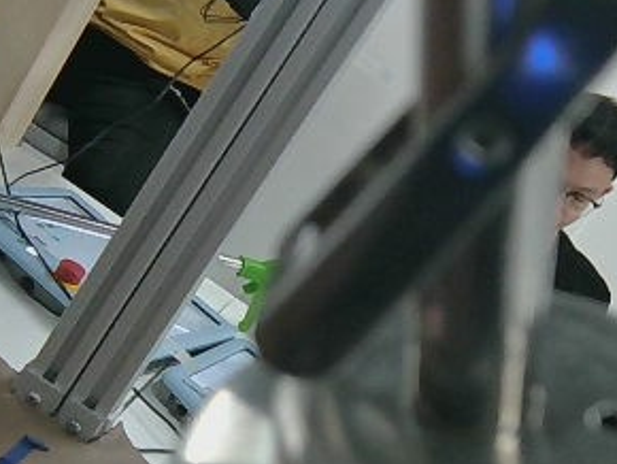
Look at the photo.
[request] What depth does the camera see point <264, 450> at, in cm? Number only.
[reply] 13.5
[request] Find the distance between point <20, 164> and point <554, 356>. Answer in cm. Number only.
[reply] 127.8
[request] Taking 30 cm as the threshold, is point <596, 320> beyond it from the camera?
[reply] no
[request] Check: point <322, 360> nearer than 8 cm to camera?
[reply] no
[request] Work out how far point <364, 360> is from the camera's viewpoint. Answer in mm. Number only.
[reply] 135
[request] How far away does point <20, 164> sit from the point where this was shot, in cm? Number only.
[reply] 133.9
